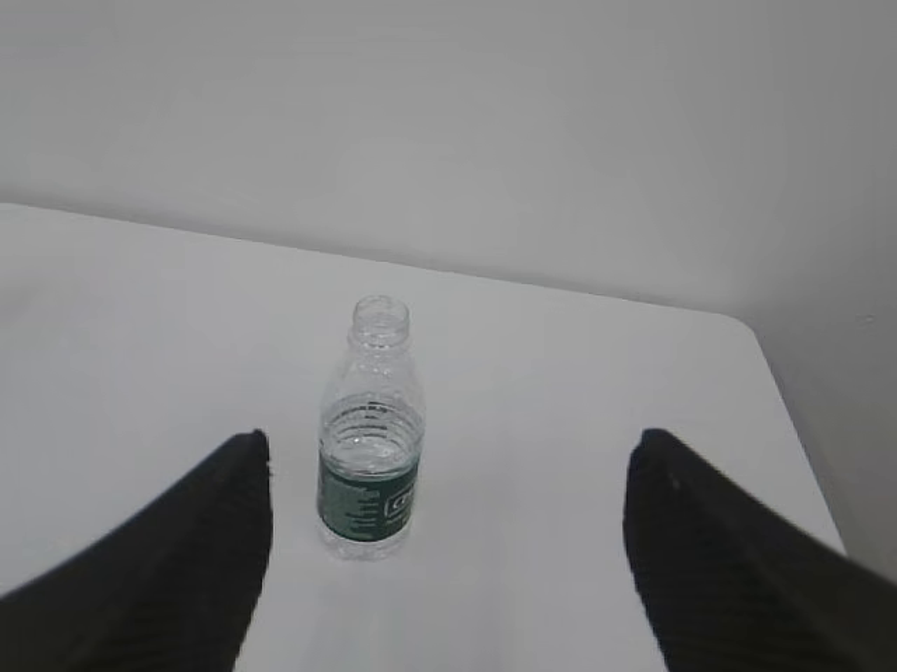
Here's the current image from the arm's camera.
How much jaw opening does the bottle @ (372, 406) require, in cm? 5.8 cm
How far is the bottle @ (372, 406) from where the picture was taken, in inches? 14.6 in
